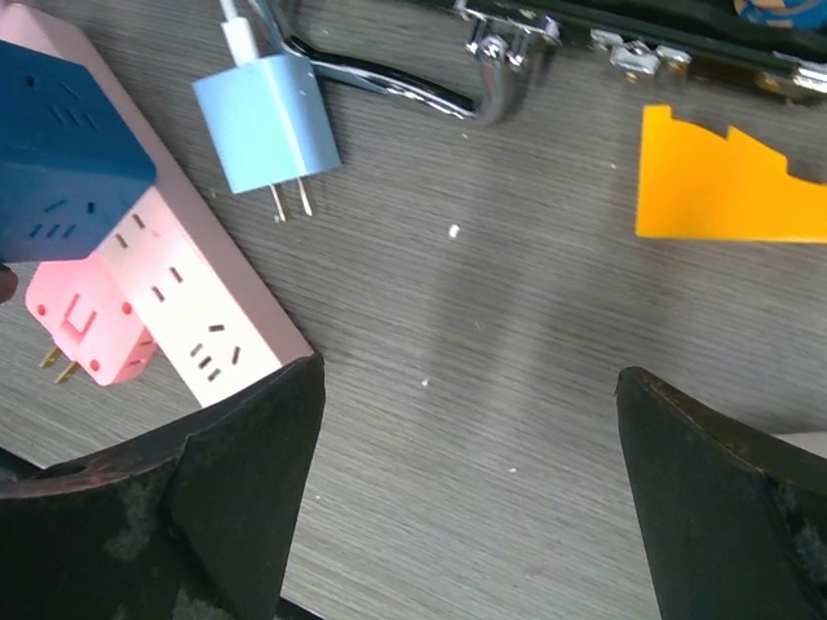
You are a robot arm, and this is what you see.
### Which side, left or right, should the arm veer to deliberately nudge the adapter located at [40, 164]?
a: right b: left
b: left

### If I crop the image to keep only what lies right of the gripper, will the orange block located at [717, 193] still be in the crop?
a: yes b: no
a: yes

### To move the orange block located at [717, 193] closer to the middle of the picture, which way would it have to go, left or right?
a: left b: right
a: left

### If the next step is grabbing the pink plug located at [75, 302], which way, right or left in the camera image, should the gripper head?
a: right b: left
b: left

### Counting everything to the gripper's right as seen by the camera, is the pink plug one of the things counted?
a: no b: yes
a: no

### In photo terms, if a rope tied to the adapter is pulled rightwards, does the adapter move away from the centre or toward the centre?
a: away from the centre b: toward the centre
b: toward the centre

